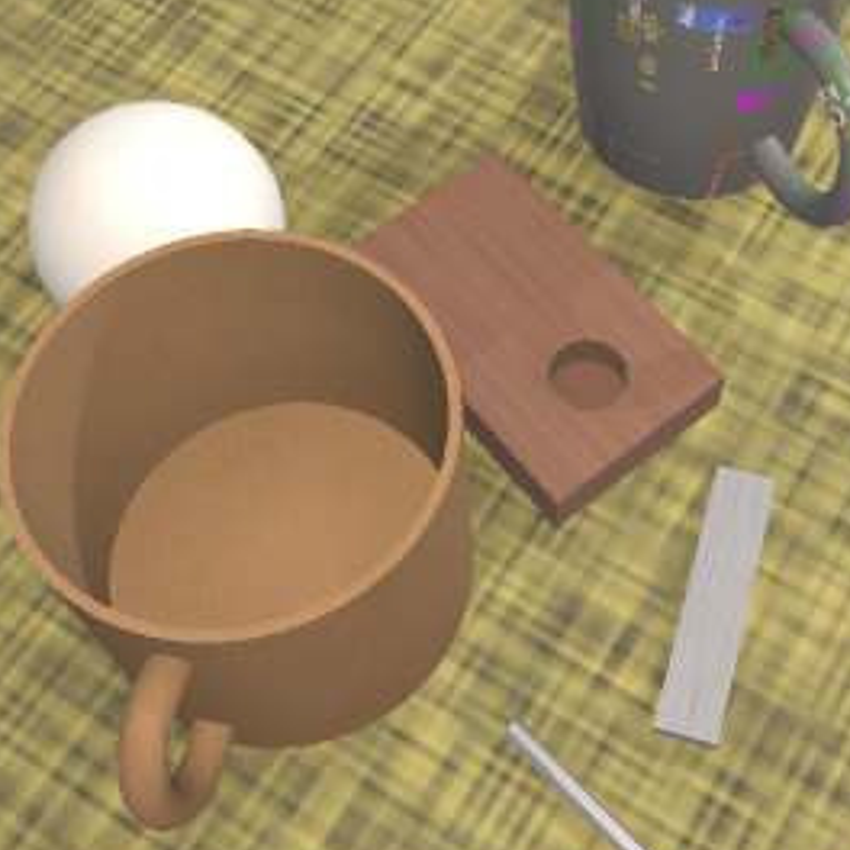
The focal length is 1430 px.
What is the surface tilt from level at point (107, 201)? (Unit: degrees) 24 deg.
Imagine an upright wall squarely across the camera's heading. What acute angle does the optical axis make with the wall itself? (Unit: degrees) 27 deg.
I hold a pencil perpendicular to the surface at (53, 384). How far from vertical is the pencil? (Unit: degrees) 90 deg.
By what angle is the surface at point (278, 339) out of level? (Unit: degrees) 90 deg.
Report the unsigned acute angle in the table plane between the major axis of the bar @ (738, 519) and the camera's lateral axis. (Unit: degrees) 72 deg.
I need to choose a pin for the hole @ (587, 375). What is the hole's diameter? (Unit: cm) 2.2 cm.
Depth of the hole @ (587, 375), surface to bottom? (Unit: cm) 1.1 cm.
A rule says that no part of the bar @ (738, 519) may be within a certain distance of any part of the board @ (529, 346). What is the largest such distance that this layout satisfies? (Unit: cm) 1.5 cm.
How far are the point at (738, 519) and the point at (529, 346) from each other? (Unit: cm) 7.2 cm.
